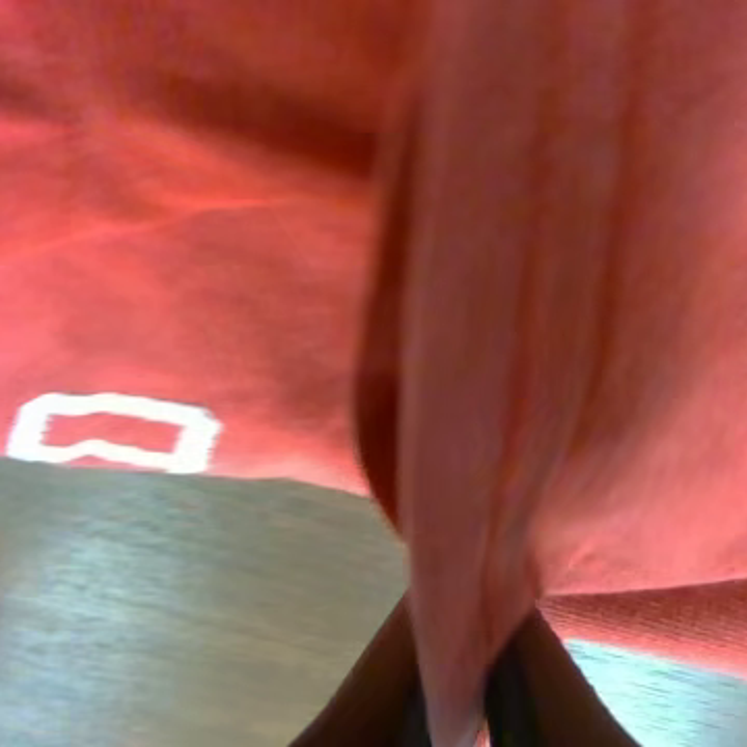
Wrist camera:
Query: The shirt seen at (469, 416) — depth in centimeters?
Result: 11
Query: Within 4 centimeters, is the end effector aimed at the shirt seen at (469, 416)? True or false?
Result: True.
